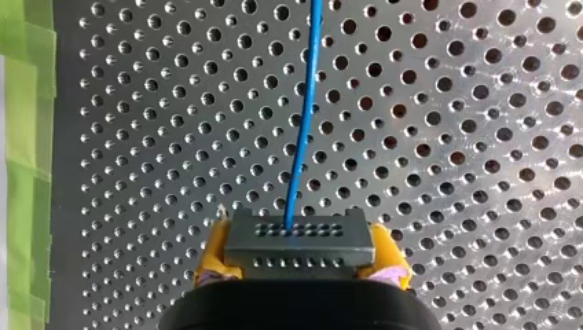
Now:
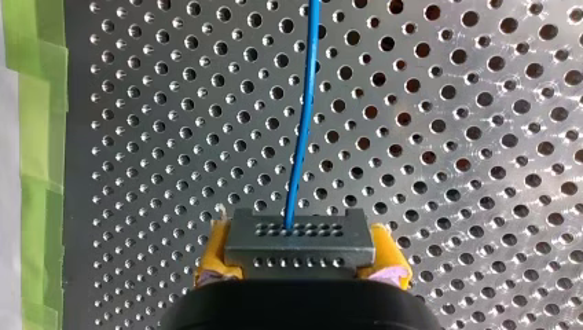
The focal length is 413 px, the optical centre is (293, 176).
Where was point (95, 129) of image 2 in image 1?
[84, 116]
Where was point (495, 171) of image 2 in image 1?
[489, 164]
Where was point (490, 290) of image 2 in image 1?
[481, 284]
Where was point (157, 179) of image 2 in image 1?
[147, 168]
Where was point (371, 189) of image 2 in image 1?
[365, 181]
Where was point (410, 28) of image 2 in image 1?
[407, 18]
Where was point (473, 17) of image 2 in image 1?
[471, 8]
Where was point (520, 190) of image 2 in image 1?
[513, 184]
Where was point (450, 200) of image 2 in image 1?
[443, 193]
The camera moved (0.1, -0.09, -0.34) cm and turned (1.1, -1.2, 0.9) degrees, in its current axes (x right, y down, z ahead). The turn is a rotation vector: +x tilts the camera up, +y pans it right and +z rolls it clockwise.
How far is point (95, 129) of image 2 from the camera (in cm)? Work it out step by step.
Match in image 1: (84, 116)
Lens distortion: small
With the camera's turn undone = (84, 116) rotated by (-1.1, 1.2, -0.9) degrees = (94, 128)
Shift in x = 94 − 95 = -1 px, too small to triangulate
Estimated depth ≈ 30.4 cm
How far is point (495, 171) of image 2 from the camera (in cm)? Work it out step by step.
Match in image 1: (489, 164)
Lens distortion: small
With the camera's turn undone = (489, 164) rotated by (-1.1, 1.2, -0.9) degrees = (499, 169)
Shift in x = 499 − 495 = 4 px, too small to triangulate
Estimated depth ≈ 25.1 cm
